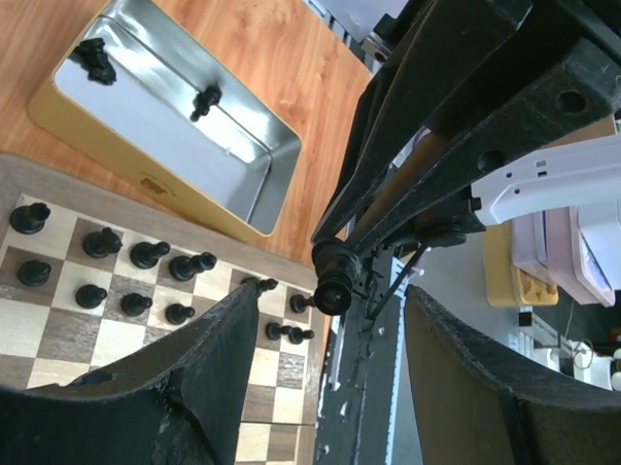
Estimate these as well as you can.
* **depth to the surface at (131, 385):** 3 inches
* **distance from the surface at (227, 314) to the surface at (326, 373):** 15 inches
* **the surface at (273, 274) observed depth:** 16 inches
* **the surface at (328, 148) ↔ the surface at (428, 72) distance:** 16 inches
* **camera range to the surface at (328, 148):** 21 inches
